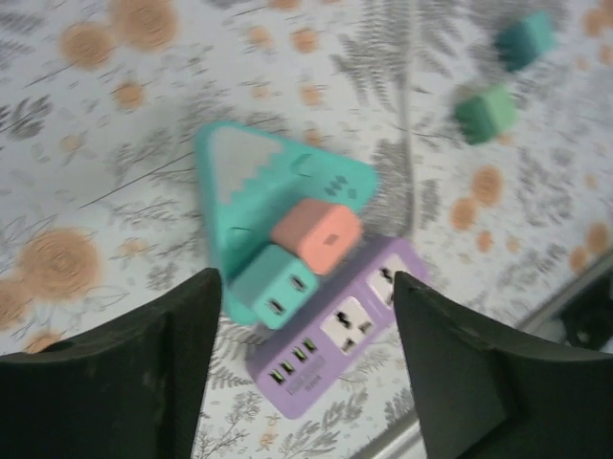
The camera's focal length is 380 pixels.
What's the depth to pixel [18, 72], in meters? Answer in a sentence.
It's about 0.229 m away.
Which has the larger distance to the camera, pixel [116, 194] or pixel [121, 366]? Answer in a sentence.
Pixel [116, 194] lies farther out.
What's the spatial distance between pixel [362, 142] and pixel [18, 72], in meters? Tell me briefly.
Somewhere around 0.243 m.
